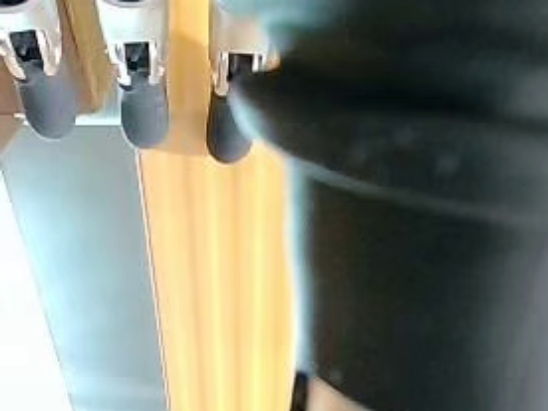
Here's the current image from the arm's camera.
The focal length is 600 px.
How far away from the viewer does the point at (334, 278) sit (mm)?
It's 63 millimetres away.

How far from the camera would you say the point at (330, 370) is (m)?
0.066 metres.

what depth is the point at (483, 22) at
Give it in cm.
It's roughly 5.2 centimetres from the lens.

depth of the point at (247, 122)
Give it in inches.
Roughly 2.8 inches.

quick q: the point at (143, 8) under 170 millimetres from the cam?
yes

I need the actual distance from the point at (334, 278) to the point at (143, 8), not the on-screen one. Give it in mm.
Close to 98 millimetres.

